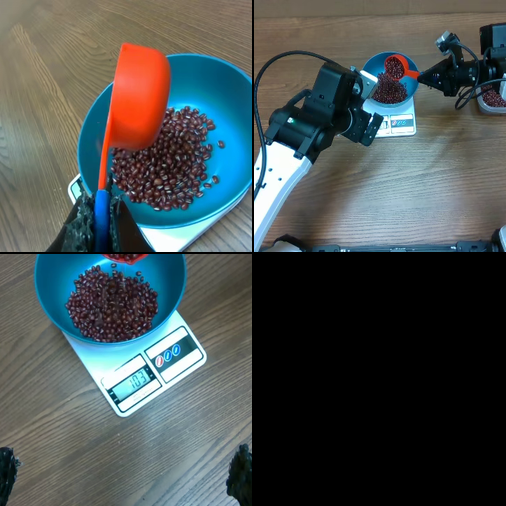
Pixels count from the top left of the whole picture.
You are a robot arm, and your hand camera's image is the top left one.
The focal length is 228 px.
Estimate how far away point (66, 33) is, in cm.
59.3
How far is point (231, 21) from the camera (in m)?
0.353
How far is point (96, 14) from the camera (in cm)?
56.8
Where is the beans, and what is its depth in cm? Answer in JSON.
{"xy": [166, 168], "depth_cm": 22.9}
